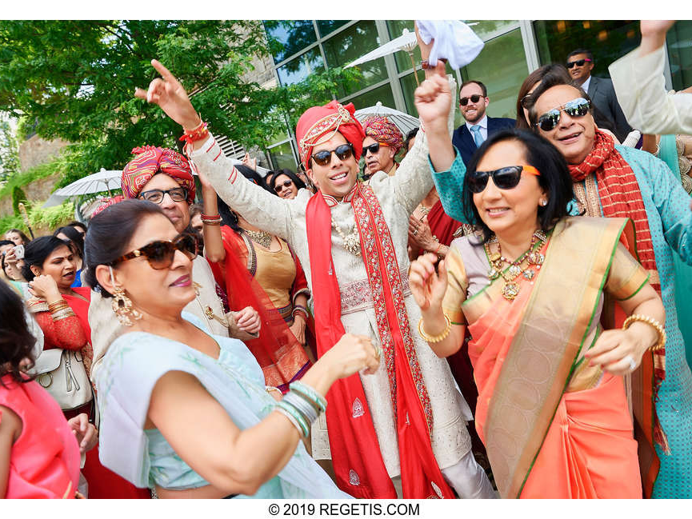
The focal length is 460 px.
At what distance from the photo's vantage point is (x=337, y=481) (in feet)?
7.92

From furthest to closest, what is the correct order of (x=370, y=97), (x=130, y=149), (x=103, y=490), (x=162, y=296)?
(x=370, y=97) > (x=130, y=149) > (x=103, y=490) > (x=162, y=296)

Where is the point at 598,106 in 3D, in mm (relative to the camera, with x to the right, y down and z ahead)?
(2084, -1260, 3824)

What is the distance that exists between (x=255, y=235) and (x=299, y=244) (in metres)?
0.73

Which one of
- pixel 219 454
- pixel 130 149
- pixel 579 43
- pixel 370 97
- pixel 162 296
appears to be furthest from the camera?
pixel 370 97

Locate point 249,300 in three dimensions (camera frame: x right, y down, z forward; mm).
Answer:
(-521, 220, 2488)

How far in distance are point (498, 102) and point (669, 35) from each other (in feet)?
6.62

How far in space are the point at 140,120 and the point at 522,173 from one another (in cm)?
566

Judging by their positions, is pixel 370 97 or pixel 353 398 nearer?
pixel 353 398

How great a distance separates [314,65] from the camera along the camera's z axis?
8.23 m

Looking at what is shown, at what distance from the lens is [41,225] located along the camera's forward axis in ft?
43.2

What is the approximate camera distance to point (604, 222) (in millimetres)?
1682

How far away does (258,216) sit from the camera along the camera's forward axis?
2.35m

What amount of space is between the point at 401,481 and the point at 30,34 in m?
6.16

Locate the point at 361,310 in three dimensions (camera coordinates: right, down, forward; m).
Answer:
(0.07, 0.25, 2.27)

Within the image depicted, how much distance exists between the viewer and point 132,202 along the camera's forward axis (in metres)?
1.51

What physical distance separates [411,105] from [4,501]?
758 centimetres

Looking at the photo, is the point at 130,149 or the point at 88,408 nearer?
the point at 88,408

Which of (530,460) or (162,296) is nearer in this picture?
(162,296)

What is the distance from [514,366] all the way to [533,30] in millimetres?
5212

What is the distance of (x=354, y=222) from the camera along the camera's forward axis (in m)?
2.30

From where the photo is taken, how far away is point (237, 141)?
631 cm

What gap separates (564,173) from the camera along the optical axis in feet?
5.68
